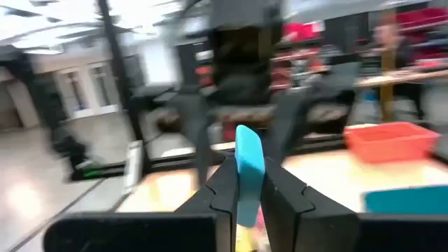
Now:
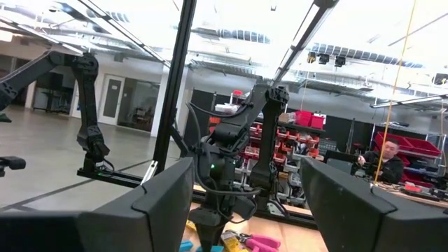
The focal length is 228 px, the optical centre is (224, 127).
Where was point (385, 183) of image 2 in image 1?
[400, 69]
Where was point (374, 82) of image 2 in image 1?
out of view
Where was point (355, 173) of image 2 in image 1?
[365, 71]
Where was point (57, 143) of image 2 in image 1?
hidden
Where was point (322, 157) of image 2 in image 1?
[327, 67]
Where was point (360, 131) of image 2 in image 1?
[362, 24]
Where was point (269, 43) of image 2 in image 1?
out of view
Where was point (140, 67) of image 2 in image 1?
hidden
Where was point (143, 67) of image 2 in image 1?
hidden
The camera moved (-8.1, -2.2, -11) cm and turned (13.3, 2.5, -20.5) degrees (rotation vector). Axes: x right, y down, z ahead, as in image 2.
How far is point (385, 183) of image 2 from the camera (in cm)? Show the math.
In image 1: (400, 69)
Lens distortion: small
Without the rotation = (400, 69) rotated by (-13.3, -2.5, 20.5) degrees = (384, 184)
Parallax in x = 384 - 385 = -1 px, too small to triangulate
Estimated depth ≈ 238.9 cm
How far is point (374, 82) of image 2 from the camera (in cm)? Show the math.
In image 1: out of view, so can't triangulate
Estimated depth ≈ 453.6 cm
